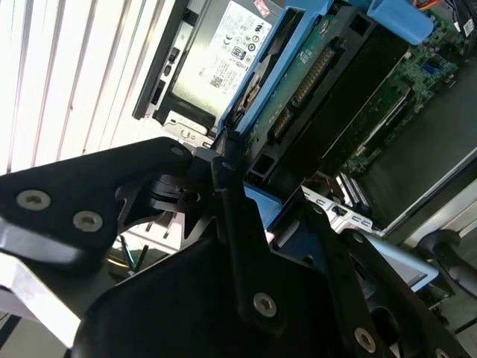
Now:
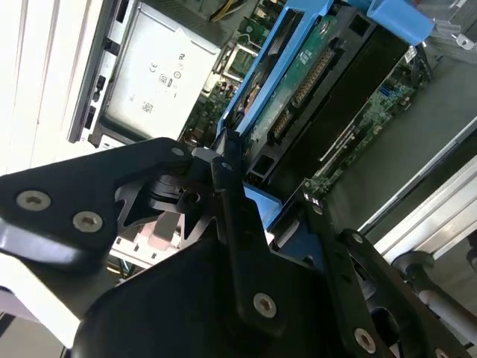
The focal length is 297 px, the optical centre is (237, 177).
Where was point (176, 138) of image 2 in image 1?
hidden
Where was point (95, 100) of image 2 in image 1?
[166, 73]
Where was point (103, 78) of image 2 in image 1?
[177, 50]
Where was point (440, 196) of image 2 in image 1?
hidden
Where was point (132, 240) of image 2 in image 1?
[166, 225]
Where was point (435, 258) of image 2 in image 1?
[461, 236]
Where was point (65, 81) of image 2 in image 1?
[103, 63]
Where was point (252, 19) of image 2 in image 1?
out of view
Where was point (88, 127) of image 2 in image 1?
[154, 102]
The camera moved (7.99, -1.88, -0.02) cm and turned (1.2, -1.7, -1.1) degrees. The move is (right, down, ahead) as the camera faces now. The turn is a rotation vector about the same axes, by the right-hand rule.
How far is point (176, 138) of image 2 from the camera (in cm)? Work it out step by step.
Match in image 1: hidden, so can't triangulate
Depth by eye ≈ 31.2 cm
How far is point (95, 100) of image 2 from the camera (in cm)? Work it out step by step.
Match in image 1: (166, 73)
Lens distortion: small
Corrected for the turn = (166, 73) rotated by (-1.2, 1.7, 1.1) degrees = (178, 79)
Shift in x = 178 - 95 = 83 px
Pixels from centre = 178 - 237 = -59 px
Depth = (focal length · move right - pixels from centre · move ahead) / shift = (297 · 7.99 - (-59) · (-0.02)) / 83 = (2373.03 - 1.18) / 83 = 2371.85 / 83 = 28.6 cm
